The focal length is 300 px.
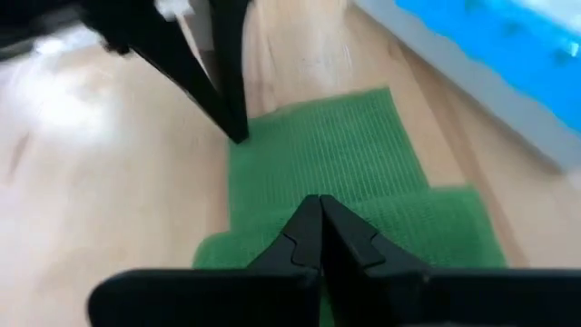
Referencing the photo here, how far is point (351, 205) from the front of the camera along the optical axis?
0.474 ft

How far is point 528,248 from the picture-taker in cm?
12.5

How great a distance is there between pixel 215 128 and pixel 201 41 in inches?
2.29

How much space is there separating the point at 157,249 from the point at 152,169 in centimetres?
5.1

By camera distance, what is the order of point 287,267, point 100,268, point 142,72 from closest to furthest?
point 287,267, point 100,268, point 142,72

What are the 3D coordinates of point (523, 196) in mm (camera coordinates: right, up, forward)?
(109, -16, 136)

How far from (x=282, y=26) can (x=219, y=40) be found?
108 millimetres

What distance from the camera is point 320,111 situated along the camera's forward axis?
0.589 ft

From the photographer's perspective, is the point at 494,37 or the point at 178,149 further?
the point at 178,149

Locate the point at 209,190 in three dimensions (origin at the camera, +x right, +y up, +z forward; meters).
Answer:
(-0.044, -0.015, 0.163)

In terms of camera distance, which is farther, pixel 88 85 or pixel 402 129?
pixel 88 85

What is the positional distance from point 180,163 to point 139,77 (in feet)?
0.307

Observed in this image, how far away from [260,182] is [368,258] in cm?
10.4

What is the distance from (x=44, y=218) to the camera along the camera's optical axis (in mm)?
169

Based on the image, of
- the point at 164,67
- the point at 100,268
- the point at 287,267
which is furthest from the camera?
the point at 100,268

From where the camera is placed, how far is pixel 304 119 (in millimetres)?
178

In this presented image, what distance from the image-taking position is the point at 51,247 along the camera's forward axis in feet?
0.522

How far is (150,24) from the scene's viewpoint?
11.6 centimetres

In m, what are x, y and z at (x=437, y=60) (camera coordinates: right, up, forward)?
(0.088, 0.060, 0.174)

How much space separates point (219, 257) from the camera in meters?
0.142

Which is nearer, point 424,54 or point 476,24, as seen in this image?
point 476,24

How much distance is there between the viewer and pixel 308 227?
3.06 inches

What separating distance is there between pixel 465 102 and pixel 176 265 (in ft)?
0.588
